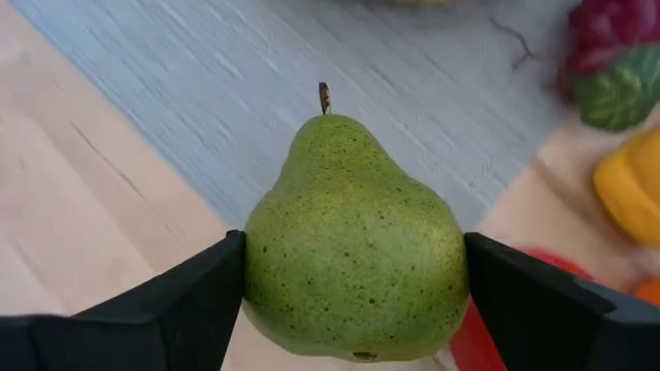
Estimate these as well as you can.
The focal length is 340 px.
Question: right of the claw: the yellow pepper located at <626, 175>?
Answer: Yes.

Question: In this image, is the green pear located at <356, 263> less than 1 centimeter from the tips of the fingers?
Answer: No.

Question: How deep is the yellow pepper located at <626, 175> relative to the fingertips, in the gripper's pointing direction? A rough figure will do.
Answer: 9 centimeters.

